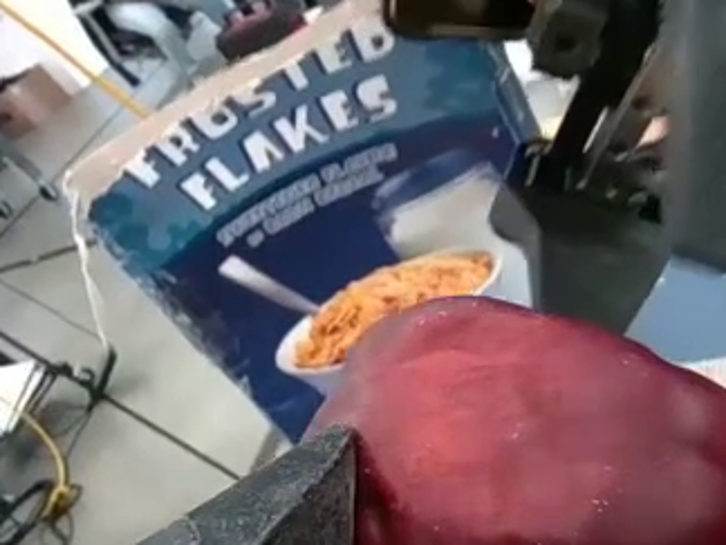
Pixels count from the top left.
farther item, the point at x=178, y=449 vs the point at x=426, y=106 - the point at x=178, y=449
sensor-to-dark-red fruit at x=547, y=483 distance - 91 millimeters
camera depth of the point at x=115, y=299 - 3351 millimeters
range to the point at x=355, y=48 - 321 millimeters
line length the point at x=460, y=303 to the dark-red fruit at x=547, y=483 - 35 millimeters
